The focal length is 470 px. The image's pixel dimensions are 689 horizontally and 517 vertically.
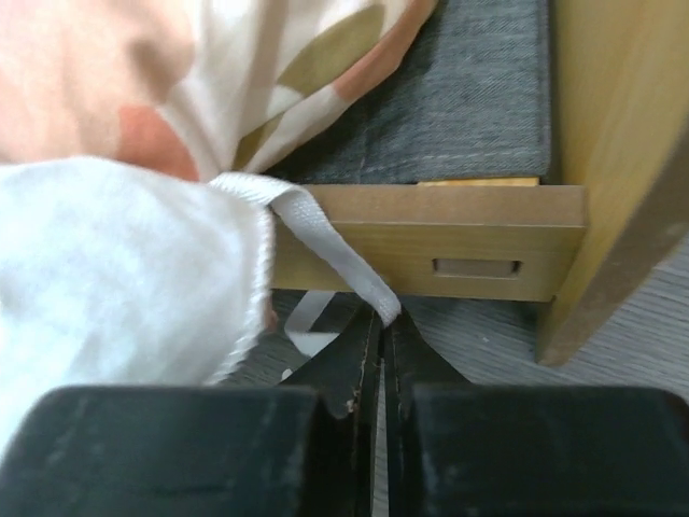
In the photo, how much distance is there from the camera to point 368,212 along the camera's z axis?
9.9cm

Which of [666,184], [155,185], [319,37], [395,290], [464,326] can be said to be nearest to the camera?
[666,184]

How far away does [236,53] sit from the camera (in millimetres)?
86

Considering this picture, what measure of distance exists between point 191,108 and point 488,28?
9.4 cm

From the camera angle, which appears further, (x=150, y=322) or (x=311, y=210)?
(x=311, y=210)

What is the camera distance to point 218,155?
0.302 feet

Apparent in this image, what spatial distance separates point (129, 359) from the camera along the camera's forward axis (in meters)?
0.07

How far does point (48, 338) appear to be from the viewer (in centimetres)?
6.4

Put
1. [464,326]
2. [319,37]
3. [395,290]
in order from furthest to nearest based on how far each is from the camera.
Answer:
1. [464,326]
2. [395,290]
3. [319,37]

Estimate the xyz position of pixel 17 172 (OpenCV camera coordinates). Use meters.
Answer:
(-0.045, -0.012, 0.069)

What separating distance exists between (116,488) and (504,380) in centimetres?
16.2

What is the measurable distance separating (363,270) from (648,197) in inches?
2.64

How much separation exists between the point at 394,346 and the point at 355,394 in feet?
0.10

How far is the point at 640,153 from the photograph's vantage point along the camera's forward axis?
5.9cm

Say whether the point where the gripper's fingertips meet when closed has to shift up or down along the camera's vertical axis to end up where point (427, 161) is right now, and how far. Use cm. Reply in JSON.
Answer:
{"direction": "up", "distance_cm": 4.3}

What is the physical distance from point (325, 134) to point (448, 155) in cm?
4.0

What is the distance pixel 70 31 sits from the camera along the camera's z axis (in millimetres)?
76

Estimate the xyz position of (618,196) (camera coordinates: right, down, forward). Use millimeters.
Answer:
(42, -10, 68)

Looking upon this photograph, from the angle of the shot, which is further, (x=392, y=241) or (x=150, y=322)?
(x=392, y=241)

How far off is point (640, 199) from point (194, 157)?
74 mm

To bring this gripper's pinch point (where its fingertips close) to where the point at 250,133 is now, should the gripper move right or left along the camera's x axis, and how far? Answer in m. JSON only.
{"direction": "left", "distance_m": 0.031}

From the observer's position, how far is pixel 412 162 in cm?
12.3

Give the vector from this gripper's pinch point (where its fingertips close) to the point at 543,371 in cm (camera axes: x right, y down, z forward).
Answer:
(6.3, 2.5, 2.0)

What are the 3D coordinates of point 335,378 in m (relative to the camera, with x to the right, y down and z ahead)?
(-0.001, 0.022, 0.085)

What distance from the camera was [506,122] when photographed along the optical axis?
11.9cm

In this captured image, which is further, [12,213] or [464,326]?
[464,326]

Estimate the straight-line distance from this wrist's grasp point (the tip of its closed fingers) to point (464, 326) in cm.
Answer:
5.0
